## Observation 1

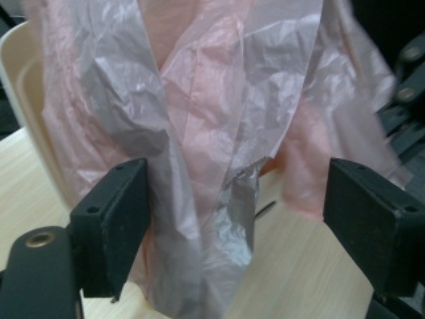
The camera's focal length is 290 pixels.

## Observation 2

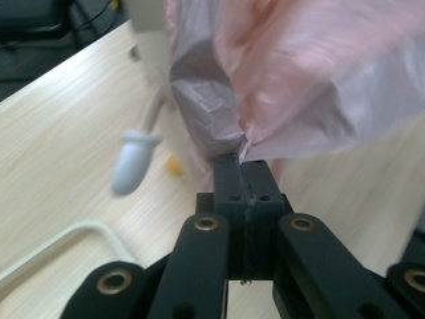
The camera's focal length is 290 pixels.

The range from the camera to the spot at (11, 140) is 42.1 cm.
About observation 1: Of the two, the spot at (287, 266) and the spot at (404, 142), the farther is the spot at (287, 266).
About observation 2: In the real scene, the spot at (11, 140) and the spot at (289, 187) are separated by 41.5 cm, point to point.
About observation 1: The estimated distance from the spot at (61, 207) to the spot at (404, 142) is 42.6 cm.
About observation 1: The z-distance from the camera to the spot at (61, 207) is 42.0 cm.
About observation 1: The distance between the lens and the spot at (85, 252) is 6.5 cm.
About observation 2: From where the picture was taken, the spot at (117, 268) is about 5.9 cm away.
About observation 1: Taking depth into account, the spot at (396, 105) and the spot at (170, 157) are 13.8 cm apart.
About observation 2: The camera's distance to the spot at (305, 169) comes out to 43.7 cm.
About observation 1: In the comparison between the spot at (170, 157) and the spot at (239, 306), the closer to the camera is the spot at (170, 157).
